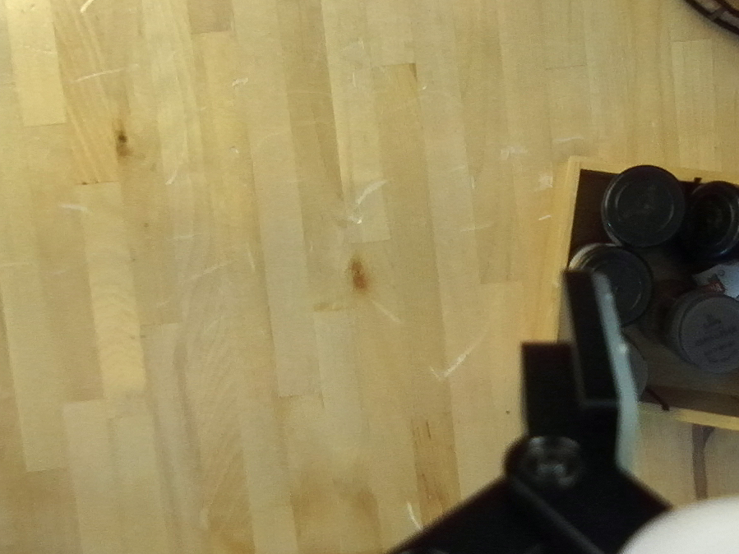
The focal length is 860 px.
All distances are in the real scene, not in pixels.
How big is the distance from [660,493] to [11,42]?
519mm

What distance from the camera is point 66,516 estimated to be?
24.00 inches

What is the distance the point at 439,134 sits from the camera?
570mm

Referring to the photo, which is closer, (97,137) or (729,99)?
(729,99)

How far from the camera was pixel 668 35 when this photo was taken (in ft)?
1.806

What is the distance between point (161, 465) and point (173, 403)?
0.141 feet

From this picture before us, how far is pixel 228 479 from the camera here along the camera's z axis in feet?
1.961

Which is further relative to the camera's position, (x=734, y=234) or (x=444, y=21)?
(x=444, y=21)

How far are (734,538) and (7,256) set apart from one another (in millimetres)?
585

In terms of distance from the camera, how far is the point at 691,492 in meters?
0.565

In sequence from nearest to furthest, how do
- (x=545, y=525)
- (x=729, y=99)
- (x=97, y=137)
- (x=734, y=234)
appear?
1. (x=545, y=525)
2. (x=734, y=234)
3. (x=729, y=99)
4. (x=97, y=137)

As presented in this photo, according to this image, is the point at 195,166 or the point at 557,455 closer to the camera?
the point at 557,455

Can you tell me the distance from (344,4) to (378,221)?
5.59 inches

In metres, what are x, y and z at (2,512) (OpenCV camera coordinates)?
(-0.239, 0.157, 0.614)

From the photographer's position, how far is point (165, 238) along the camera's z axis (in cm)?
59.2

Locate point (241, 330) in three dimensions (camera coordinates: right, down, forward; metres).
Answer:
(-0.082, 0.035, 0.591)

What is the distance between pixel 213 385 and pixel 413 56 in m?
0.255

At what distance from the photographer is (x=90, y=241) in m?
0.597

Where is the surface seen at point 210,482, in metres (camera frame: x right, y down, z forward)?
(-0.104, 0.138, 0.599)

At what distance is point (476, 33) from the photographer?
563 millimetres

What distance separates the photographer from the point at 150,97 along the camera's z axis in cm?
58.7

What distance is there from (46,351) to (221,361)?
0.113 m

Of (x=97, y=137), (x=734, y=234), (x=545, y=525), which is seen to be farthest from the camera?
(x=97, y=137)
